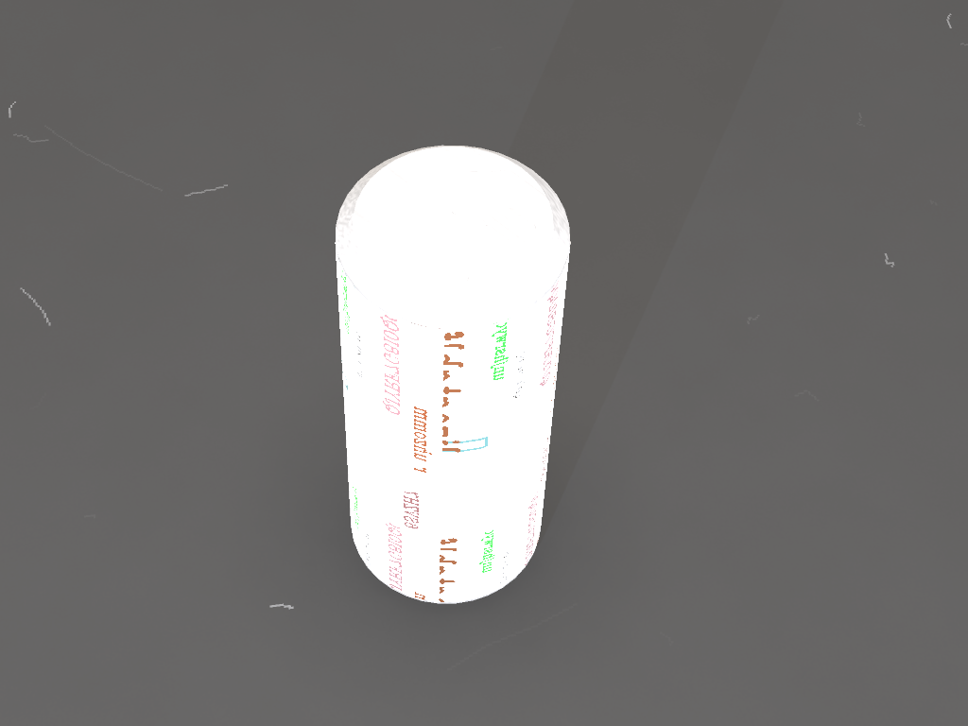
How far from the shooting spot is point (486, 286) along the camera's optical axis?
1.355 ft

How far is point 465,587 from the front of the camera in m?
0.507

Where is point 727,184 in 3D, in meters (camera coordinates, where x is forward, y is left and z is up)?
(0.610, -0.079, 0.057)

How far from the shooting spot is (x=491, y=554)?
0.497 metres

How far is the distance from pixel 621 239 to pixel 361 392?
0.554 feet

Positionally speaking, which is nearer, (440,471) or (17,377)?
(440,471)

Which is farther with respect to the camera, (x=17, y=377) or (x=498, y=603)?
(x=17, y=377)

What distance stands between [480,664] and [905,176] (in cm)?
22.4

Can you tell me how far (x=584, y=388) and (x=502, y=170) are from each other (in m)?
0.141

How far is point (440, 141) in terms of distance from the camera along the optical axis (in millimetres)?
617

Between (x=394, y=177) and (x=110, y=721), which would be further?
(x=110, y=721)

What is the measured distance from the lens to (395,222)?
423 millimetres

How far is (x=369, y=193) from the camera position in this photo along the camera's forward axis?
42.8 cm

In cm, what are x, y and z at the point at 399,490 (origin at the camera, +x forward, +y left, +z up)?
(47.2, 2.1, -3.2)

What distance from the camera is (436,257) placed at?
0.417m

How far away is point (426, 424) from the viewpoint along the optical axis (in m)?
0.443

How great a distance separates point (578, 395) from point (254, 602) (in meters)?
0.115
